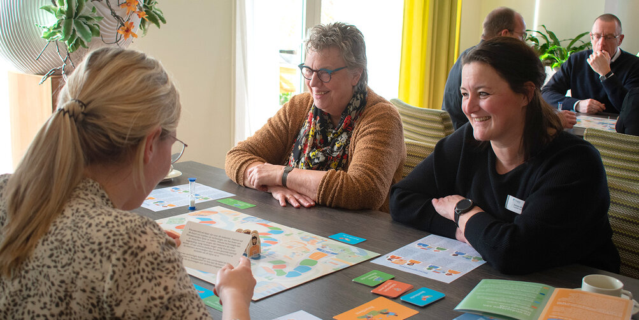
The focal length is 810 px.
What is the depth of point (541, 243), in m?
1.784
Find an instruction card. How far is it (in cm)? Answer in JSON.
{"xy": [211, 247], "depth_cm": 167.0}
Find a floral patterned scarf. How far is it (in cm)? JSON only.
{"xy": [327, 138], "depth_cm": 256.6}
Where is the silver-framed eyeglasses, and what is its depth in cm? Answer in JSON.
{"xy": [320, 72], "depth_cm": 249.2}
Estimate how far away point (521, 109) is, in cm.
200.5
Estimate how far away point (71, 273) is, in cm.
128.9
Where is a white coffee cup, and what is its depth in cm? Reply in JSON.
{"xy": [604, 285], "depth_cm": 158.9}
